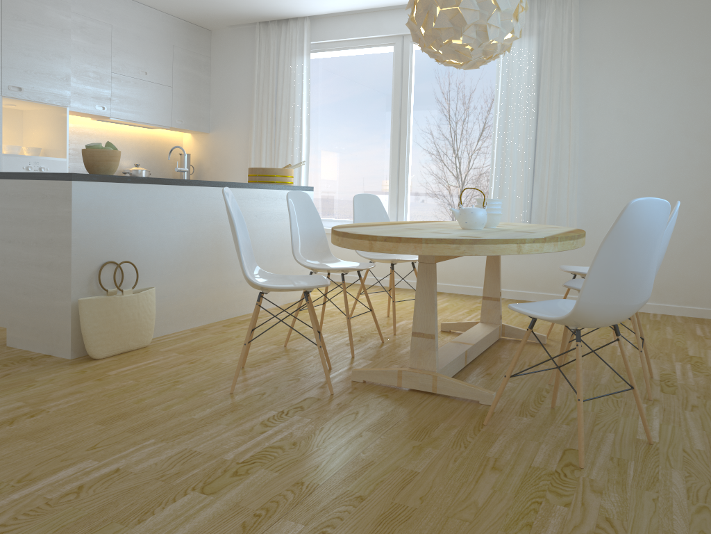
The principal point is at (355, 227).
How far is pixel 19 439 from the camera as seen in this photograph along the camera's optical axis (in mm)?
2129

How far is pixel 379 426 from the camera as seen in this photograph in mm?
2348

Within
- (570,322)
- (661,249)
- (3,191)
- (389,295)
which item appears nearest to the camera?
(570,322)

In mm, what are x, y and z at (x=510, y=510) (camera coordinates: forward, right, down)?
(1743, 440, 798)

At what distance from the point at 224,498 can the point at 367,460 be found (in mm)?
503

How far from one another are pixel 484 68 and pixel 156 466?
471 cm

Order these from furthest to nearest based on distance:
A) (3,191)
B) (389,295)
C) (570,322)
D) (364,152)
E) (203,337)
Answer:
(364,152)
(389,295)
(203,337)
(3,191)
(570,322)

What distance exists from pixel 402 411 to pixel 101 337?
162 cm

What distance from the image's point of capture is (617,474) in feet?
6.54

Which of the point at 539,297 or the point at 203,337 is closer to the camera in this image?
the point at 203,337

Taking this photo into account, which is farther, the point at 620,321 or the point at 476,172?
the point at 476,172

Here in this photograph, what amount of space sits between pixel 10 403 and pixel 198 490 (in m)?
1.15

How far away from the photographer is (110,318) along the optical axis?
318 cm

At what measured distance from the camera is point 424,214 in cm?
599

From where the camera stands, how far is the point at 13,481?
1821mm

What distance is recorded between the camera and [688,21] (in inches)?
191

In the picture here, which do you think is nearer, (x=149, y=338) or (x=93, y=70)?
(x=149, y=338)

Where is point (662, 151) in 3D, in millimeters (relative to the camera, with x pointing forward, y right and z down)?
(4962, 2481, -620)

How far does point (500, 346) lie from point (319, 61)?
153 inches

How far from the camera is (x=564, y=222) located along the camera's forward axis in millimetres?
5243

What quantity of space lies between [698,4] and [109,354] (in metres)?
4.92

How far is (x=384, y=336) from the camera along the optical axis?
389cm

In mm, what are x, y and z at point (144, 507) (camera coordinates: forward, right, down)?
(1696, -582, 769)
